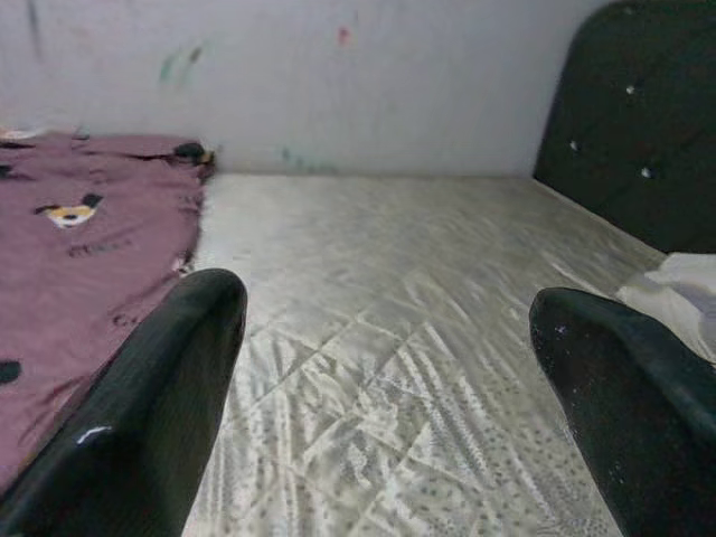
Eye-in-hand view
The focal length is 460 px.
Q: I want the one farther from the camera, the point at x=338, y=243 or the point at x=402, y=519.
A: the point at x=338, y=243
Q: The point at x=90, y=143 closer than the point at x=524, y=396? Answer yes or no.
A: no
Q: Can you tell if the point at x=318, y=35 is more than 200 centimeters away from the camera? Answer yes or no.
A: no
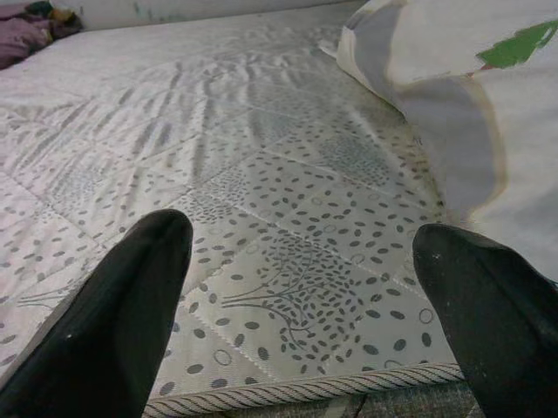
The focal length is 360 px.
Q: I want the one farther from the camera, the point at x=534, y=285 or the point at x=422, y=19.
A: the point at x=422, y=19
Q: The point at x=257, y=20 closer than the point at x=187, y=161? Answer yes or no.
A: no
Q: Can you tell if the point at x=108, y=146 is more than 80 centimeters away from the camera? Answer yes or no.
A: no
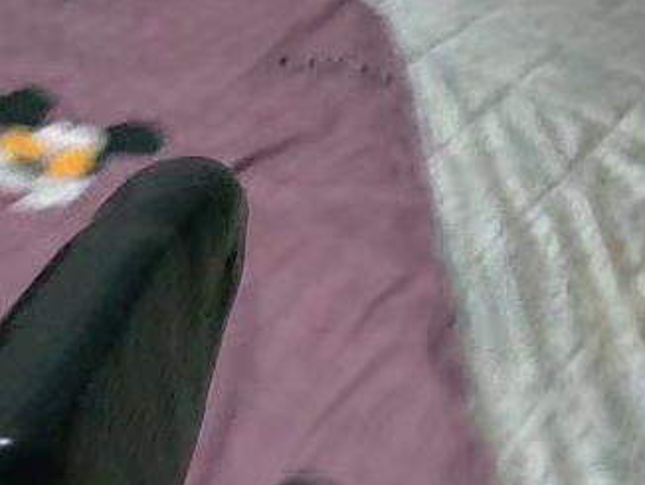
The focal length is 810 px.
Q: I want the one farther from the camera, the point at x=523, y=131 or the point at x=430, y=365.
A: the point at x=523, y=131
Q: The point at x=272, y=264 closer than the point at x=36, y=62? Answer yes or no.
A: yes
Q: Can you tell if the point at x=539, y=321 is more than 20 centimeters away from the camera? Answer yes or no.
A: yes
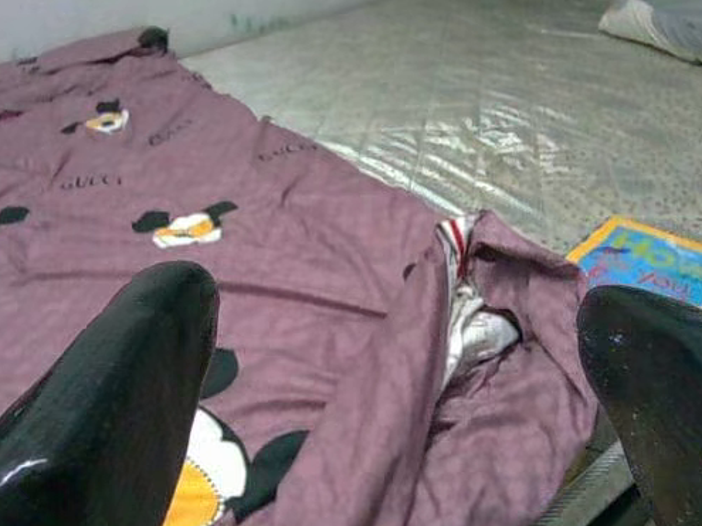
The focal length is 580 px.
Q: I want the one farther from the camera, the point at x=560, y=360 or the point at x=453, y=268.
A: the point at x=453, y=268
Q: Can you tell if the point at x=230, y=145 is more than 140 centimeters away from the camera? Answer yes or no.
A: no
